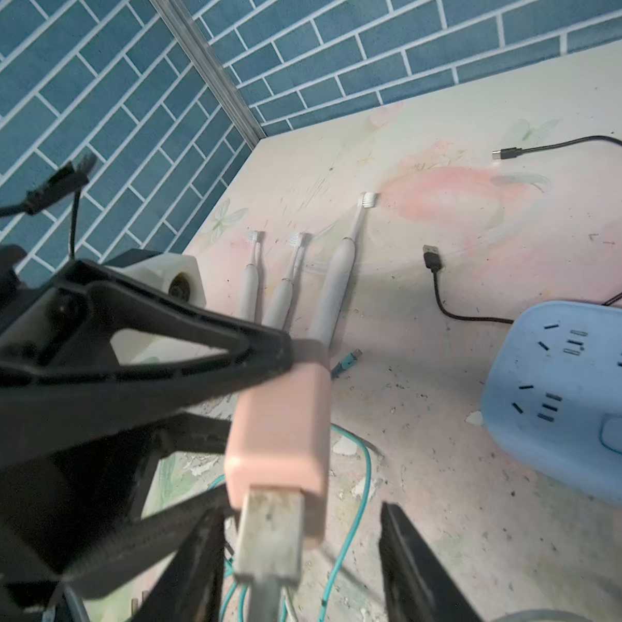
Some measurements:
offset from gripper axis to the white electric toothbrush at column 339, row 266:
4.7 cm to the right; 3.3 cm down
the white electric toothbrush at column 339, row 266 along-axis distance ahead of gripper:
30.6 cm
